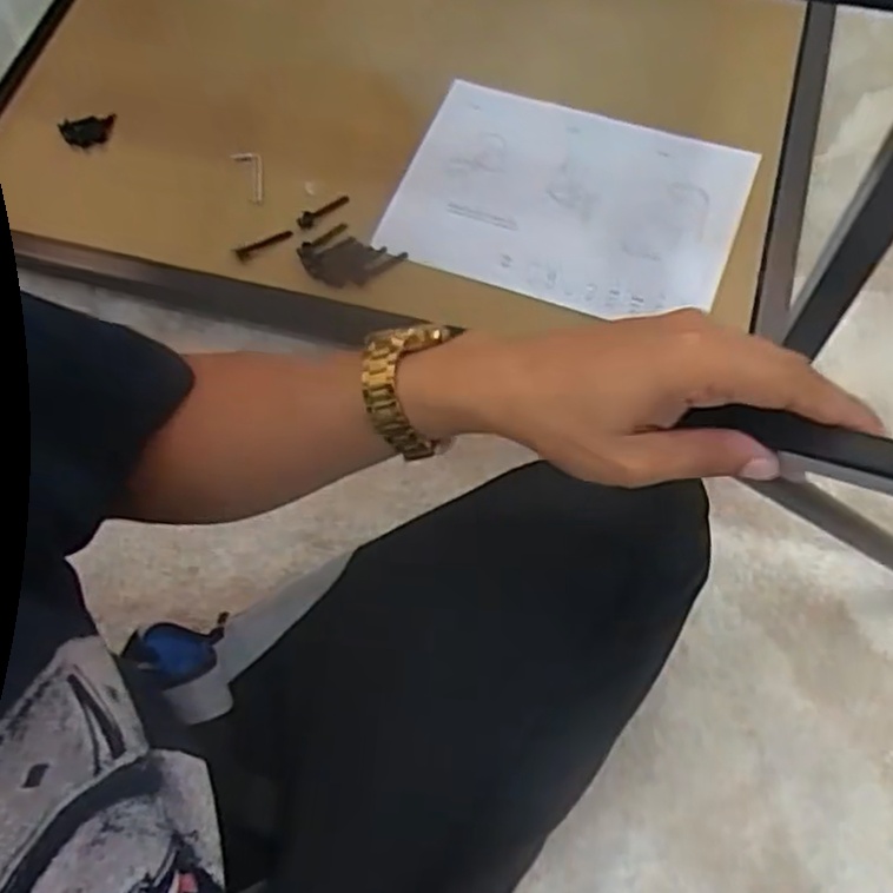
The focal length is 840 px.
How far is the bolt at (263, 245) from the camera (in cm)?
74.2
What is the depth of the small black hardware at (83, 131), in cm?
80.4
